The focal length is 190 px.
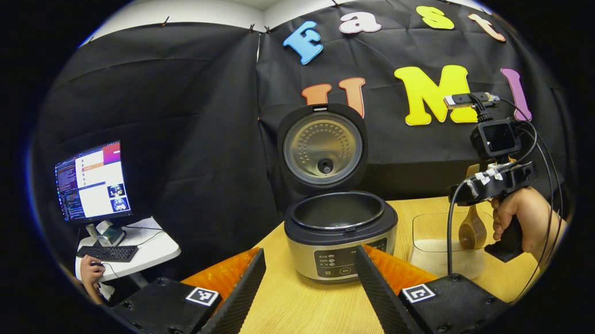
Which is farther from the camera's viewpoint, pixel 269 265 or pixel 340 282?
pixel 269 265

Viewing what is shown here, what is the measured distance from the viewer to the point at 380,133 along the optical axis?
679mm

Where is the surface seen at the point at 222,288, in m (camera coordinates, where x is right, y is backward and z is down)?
(-0.044, -0.074, 0.075)

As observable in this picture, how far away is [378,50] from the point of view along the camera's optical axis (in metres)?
0.60

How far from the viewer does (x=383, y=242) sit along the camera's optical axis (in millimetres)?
249

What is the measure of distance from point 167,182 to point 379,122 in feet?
3.25

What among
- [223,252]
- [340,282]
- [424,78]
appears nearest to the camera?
[340,282]

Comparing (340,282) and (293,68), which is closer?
(340,282)

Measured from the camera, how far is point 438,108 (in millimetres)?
510

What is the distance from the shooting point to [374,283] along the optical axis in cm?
8.3

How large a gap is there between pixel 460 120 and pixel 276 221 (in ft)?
3.58

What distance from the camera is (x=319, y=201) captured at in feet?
1.43

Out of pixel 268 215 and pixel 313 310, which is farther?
pixel 268 215

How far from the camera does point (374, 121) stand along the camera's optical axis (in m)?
0.69

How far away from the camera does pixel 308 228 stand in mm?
299

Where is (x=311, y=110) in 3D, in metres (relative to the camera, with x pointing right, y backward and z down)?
(0.029, -0.393, -0.145)

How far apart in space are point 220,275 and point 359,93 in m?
0.84

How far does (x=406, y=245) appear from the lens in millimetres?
358

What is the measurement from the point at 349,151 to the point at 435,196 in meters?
0.51

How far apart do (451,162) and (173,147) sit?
3.962ft

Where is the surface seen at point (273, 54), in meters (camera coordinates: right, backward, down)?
(-0.169, -0.948, -0.815)

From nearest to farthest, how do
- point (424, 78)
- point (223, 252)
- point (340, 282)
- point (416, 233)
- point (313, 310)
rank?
point (313, 310)
point (340, 282)
point (416, 233)
point (424, 78)
point (223, 252)

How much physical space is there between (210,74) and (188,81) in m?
0.14
